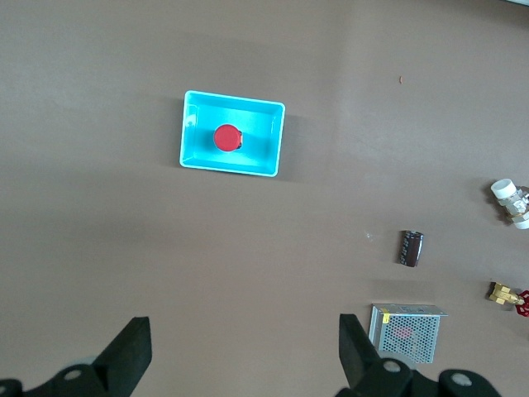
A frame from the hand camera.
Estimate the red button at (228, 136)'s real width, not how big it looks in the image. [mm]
About 40 millimeters.
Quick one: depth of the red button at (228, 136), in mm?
It's 456 millimeters away.
